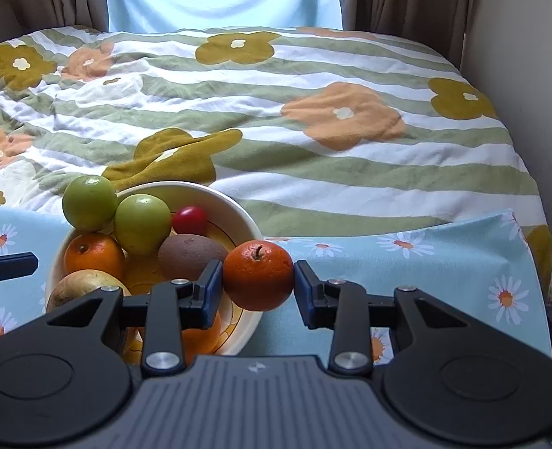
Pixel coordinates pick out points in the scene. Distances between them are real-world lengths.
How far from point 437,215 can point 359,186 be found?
0.158 m

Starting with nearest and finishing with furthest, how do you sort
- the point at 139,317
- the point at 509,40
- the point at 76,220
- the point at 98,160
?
the point at 139,317, the point at 76,220, the point at 98,160, the point at 509,40

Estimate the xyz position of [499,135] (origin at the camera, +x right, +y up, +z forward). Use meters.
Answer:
(0.551, 0.196, 0.621)

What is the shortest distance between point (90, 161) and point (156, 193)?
1.616 ft

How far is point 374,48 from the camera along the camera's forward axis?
92.8 centimetres

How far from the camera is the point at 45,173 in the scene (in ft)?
2.078

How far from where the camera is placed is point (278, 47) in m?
0.910

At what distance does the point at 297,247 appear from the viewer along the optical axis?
31.0cm

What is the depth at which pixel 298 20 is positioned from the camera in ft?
4.142

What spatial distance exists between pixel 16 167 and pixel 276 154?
68.4cm

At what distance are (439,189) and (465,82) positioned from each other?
0.569 meters

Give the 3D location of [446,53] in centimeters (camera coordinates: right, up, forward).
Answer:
(75.1, 70.7, 109.3)

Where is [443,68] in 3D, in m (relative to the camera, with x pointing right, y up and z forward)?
(0.594, 0.517, 0.905)

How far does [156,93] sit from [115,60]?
340mm

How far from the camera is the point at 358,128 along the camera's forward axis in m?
0.682

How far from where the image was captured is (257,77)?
826mm

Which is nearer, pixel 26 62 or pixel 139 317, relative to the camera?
pixel 139 317

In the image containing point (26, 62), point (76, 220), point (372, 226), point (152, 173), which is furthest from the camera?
point (26, 62)

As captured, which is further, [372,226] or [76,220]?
[372,226]

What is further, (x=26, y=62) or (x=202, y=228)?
(x=26, y=62)

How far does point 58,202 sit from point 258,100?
540 millimetres

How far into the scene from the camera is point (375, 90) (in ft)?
2.558

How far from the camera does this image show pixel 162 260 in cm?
25.8
